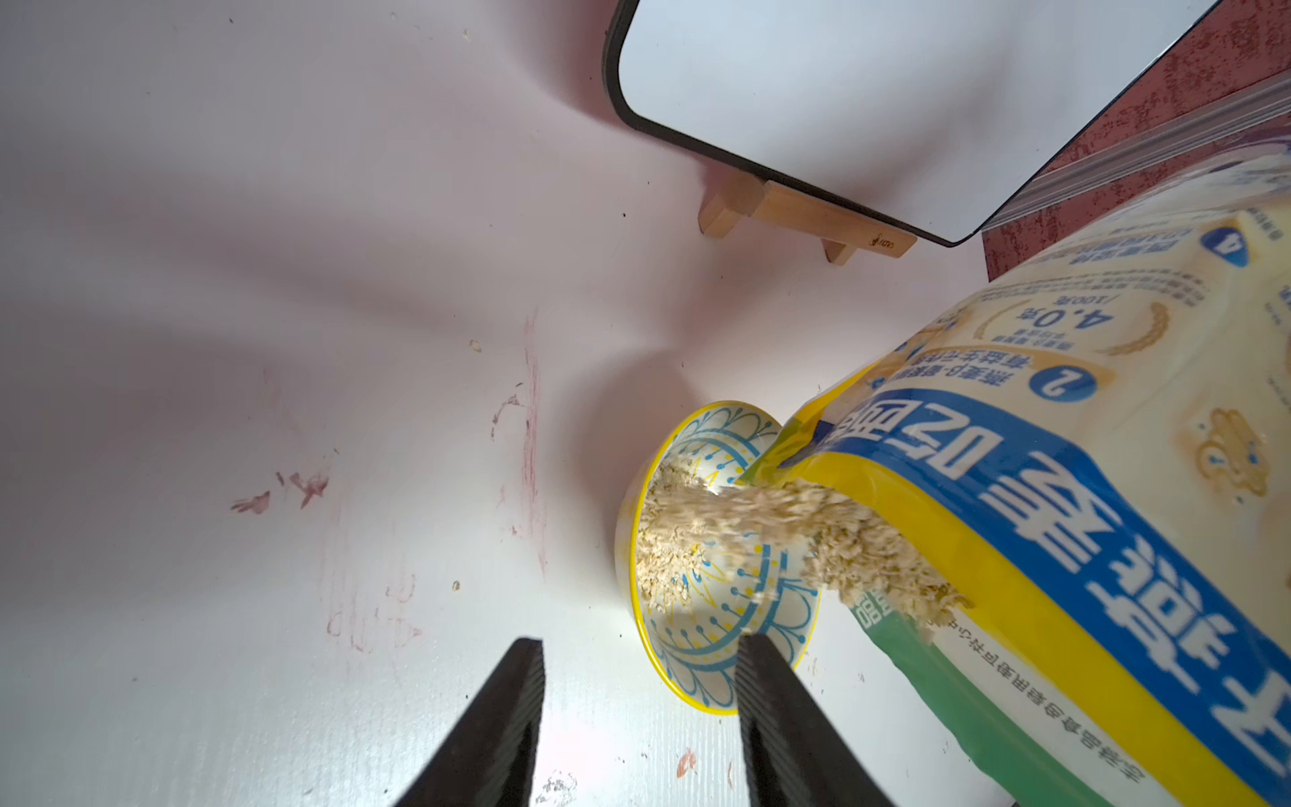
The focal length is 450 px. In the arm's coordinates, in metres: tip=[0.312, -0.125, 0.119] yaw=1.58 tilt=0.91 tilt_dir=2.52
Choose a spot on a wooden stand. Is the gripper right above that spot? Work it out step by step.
Wooden stand: at (803, 216)
Going straight down, the gripper lands at: (474, 588)
Offset right in the image ≈ 0.161 m
Offset up in the image ≈ 0.189 m
Image right, in the arm's axes = (cos(yaw), sin(yaw)) = (cos(1.58), sin(1.58)) = (-0.009, 1.000)
Image up, in the arm's axes = (-sin(yaw), cos(yaw)) = (-1.000, -0.009)
Move = offset right × image right + offset up × image up = 0.161 × (-0.009, 1.000) + 0.189 × (-1.000, -0.009) = (-0.190, 0.159) m
Goal = tip + move = (0.312, -0.125) + (-0.190, 0.159) = (0.122, 0.034) m
Distance to move = √((-0.190)² + 0.159²) = 0.248 m
Lined up (within 0.02 m)? 0.248 ≥ 0.02, so no
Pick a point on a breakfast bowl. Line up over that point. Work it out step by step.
Breakfast bowl: at (699, 673)
Going straight down, the gripper lands at: (474, 588)
Offset right in the image ≈ 0.080 m
Offset up in the image ≈ -0.033 m
Image right, in the arm's axes = (cos(yaw), sin(yaw)) = (cos(1.58), sin(1.58)) = (-0.009, 1.000)
Image up, in the arm's axes = (-sin(yaw), cos(yaw)) = (-1.000, -0.009)
Move = offset right × image right + offset up × image up = 0.080 × (-0.009, 1.000) + (-0.033) × (-1.000, -0.009) = (0.032, 0.080) m
Goal = tip + move = (0.312, -0.125) + (0.032, 0.080) = (0.344, -0.045) m
Distance to move = √(0.032² + 0.080²) = 0.086 m
Lined up before the move (within 0.02 m)? 0.086 ≥ 0.02, so no
